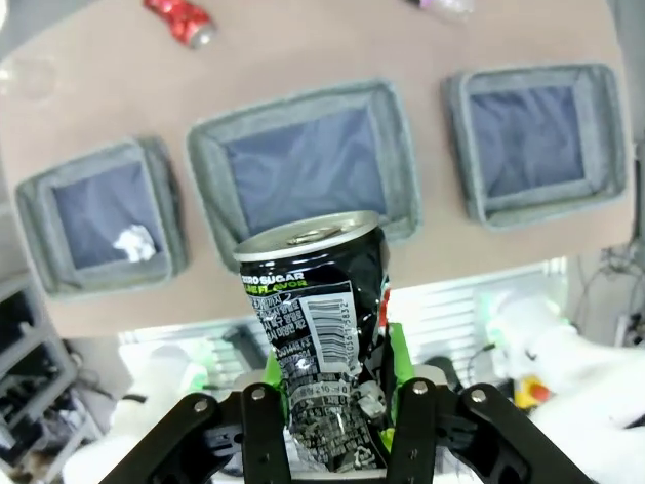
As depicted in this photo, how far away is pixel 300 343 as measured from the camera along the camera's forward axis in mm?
113

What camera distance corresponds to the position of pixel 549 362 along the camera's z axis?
549 mm

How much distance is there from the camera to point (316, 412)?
0.114m

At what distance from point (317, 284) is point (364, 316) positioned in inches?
0.72

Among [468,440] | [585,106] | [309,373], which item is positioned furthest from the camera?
[585,106]

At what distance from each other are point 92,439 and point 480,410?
2.447 metres

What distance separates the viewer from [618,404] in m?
0.376

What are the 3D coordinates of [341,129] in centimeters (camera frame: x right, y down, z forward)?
(2.8, -16.1, 52.3)

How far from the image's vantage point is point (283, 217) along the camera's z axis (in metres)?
0.559

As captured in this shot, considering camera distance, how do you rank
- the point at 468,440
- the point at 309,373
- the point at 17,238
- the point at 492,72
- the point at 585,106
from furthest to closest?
the point at 17,238 > the point at 585,106 > the point at 492,72 > the point at 309,373 > the point at 468,440

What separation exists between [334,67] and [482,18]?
0.818 ft

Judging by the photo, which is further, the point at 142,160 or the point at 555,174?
the point at 555,174

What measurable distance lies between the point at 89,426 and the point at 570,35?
2.625 metres

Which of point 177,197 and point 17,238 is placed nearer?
point 177,197

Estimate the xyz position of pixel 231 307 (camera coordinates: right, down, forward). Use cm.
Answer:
(-15.3, 10.9, 61.2)

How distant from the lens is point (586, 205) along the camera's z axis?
0.475m

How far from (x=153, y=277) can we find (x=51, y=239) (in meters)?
0.242

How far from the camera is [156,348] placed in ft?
2.608

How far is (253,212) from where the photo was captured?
0.559 meters

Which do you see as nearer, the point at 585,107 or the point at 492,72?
the point at 492,72

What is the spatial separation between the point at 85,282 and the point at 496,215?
0.708m

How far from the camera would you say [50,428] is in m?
1.634

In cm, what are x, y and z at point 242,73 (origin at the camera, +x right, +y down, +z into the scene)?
(-11.8, -25.0, 50.9)
